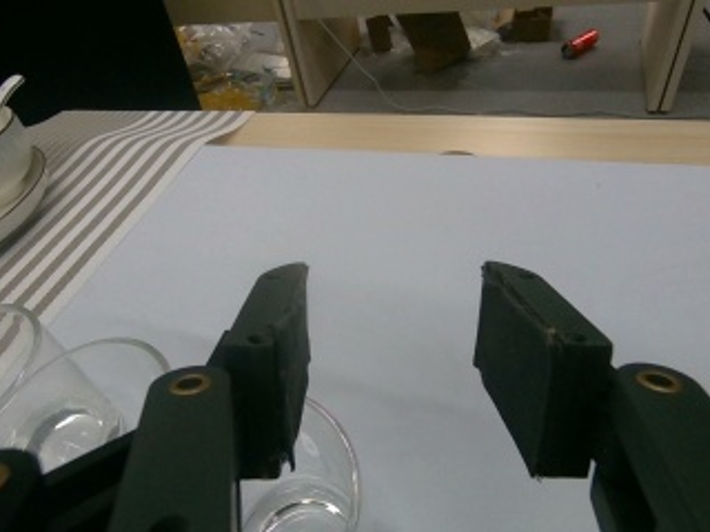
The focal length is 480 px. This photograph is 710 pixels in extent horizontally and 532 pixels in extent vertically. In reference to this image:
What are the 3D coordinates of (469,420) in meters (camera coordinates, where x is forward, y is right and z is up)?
(0.238, 0.056, -0.076)

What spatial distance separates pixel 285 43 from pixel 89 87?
75.1 cm

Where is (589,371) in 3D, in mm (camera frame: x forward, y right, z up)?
(69, 34, -15)

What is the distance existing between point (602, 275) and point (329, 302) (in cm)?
16.4

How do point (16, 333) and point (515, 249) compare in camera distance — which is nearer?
point (16, 333)

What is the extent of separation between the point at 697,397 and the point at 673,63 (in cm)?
174.8

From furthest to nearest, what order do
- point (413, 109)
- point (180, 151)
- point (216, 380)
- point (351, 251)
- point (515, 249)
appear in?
1. point (413, 109)
2. point (180, 151)
3. point (351, 251)
4. point (515, 249)
5. point (216, 380)

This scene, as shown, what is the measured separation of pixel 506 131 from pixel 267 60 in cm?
196.5

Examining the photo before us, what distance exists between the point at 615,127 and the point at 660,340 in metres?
0.238

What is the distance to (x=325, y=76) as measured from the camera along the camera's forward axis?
1965 millimetres

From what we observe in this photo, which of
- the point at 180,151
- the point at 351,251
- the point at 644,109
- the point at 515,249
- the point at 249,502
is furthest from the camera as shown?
the point at 644,109

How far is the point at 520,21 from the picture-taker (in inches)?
79.17

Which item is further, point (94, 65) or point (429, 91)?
point (429, 91)

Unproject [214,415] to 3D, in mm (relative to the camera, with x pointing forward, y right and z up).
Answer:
(62, -18, -19)

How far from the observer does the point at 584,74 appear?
1.770 metres

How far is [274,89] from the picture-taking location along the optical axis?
197.9cm

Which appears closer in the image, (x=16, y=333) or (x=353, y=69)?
(x=16, y=333)

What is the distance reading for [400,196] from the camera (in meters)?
0.365

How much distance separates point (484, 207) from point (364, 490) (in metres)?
0.207

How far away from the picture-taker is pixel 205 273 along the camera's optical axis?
1.122 feet

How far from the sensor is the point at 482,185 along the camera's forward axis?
1.175 ft

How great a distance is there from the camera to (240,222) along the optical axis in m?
0.376

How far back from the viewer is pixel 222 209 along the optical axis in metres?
0.393
